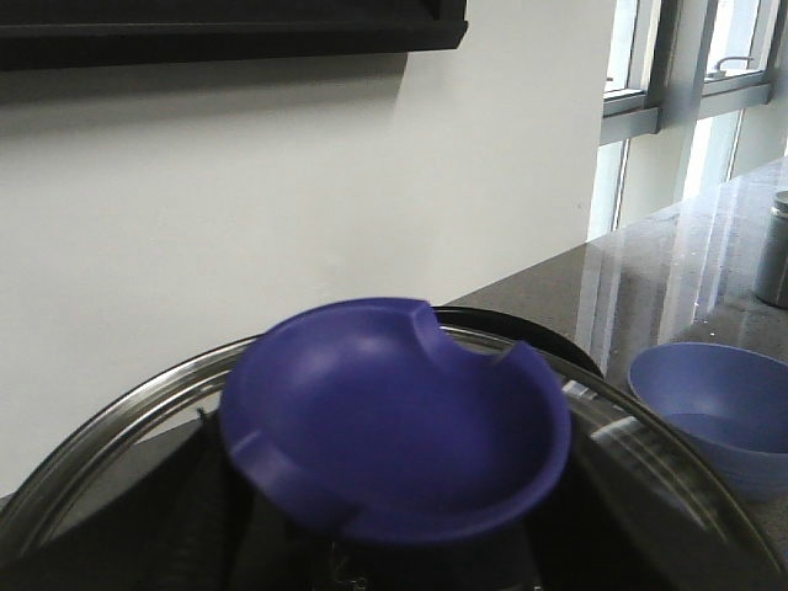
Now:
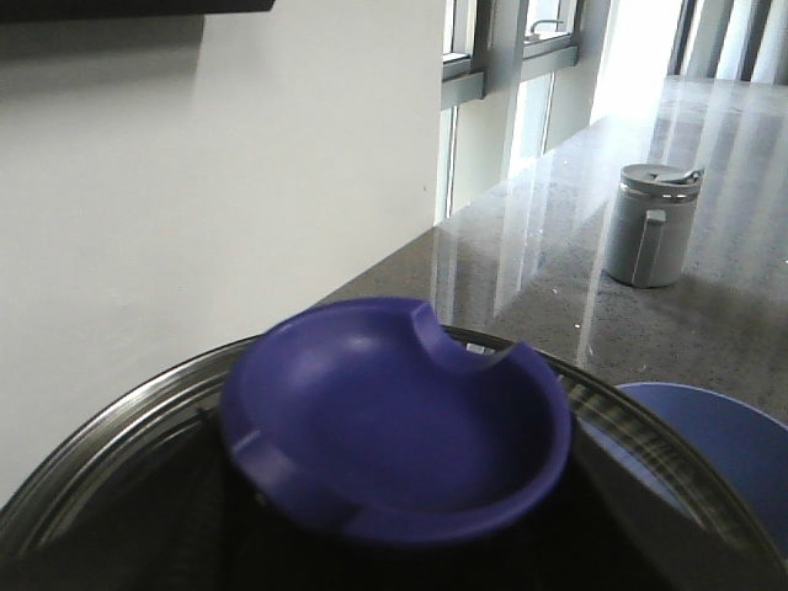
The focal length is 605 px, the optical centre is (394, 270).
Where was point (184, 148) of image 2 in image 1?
[383, 152]
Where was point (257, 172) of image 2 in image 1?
[434, 176]
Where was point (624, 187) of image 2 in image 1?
[776, 211]
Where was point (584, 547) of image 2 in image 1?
on the gripper
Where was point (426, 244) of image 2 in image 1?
[577, 257]
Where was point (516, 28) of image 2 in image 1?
[696, 66]
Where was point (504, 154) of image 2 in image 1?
[675, 189]
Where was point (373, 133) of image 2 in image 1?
[534, 152]
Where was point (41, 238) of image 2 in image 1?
[287, 205]
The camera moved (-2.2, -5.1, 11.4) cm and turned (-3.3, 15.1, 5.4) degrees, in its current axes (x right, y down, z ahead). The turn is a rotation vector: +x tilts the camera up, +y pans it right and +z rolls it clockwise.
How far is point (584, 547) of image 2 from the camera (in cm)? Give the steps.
Match in image 1: it moves with the camera, so can't triangulate
Depth ≈ 10.2 cm
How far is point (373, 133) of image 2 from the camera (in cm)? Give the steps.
Match in image 1: (534, 152)
Lens distortion: small
Without the rotation = (534, 152) rotated by (3.3, -15.1, -5.4) degrees = (360, 113)
Shift in y = 113 - 133 = -20 px
Pixels from centre = 113 - 270 = -157 px
Depth = (focal length × move down - pixels from centre × move ahead) / shift = (605 × (-5.1) - (-157) × 11.4) / (-20) = (-3085.5 - (-1789.8)) / (-20) = -1295.7 / (-20) = 64.8 cm
